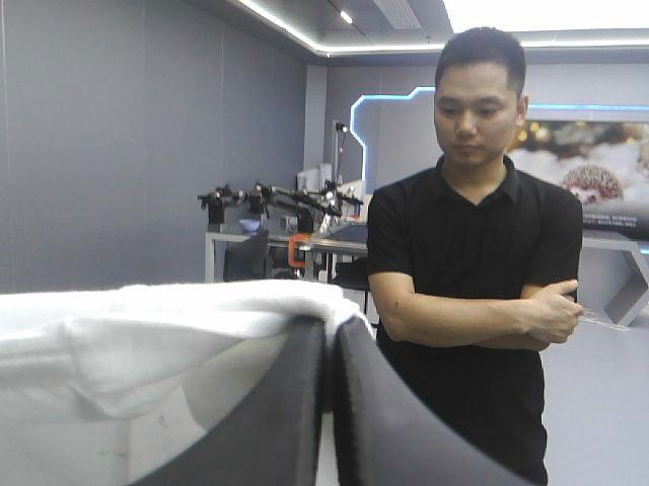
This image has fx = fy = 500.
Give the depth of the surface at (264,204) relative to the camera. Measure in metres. 3.799 metres
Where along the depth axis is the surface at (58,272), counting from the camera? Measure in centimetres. 278.8 centimetres
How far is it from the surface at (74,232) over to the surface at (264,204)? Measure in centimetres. 136.4 centimetres
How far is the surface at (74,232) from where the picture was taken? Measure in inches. 111.7 inches
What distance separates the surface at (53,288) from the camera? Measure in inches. 109.5 inches
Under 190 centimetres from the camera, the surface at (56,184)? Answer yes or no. No
